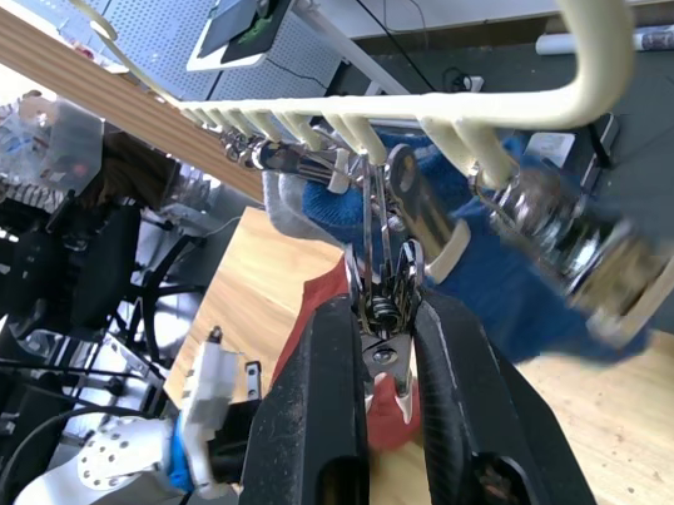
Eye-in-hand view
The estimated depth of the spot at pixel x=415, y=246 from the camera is 0.105 metres.
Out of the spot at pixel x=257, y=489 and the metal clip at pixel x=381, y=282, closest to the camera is the spot at pixel x=257, y=489.
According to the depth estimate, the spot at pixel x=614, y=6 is 0.066 metres from the camera.
